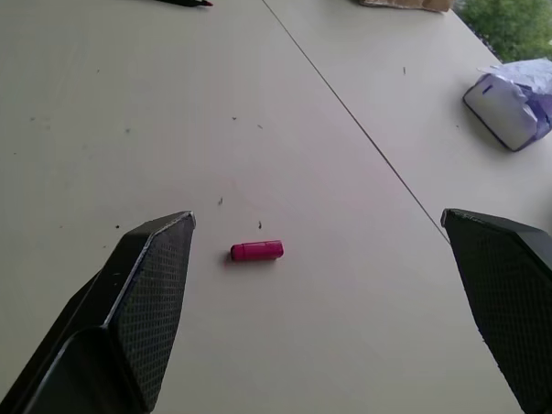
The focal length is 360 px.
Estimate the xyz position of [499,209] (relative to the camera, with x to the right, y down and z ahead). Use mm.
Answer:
(207, 2, 339)

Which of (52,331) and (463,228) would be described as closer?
(52,331)

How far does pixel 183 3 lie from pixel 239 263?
0.831ft

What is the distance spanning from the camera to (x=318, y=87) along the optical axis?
13.65 inches

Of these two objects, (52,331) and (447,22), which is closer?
(52,331)

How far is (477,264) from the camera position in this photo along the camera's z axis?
0.09 m

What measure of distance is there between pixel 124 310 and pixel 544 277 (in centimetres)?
7.4

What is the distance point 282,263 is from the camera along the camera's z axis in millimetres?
229

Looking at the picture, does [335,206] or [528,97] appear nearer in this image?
[335,206]

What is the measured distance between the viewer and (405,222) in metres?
0.30

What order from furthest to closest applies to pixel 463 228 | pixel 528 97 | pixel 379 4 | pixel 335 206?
pixel 379 4
pixel 528 97
pixel 335 206
pixel 463 228

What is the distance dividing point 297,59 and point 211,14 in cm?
9.3

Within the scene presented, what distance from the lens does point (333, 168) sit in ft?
0.98

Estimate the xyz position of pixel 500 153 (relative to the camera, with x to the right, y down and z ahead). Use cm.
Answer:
(24.1, -5.8, 39.1)

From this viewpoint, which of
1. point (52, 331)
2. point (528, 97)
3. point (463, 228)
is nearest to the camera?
point (52, 331)

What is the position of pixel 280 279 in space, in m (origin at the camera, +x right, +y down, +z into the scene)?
(0.003, 0.045, 0.222)

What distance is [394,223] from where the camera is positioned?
29.2 cm

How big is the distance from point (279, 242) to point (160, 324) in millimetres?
157

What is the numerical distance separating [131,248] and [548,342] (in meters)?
0.08

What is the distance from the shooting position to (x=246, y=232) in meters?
0.23

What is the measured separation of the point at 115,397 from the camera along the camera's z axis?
0.06 metres

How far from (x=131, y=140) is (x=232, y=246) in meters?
0.10

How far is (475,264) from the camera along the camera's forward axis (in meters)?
0.09
